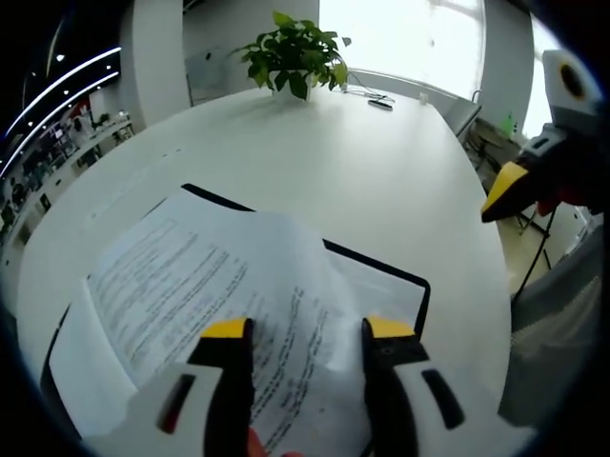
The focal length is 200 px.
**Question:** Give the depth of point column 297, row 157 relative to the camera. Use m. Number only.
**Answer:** 0.293

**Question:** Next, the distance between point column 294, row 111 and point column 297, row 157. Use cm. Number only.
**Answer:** 32.0

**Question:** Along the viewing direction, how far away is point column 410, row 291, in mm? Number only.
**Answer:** 137

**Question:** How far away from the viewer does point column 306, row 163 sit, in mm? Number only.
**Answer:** 281

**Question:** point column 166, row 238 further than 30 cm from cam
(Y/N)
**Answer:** N

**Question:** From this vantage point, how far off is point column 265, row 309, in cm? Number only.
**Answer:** 12.6

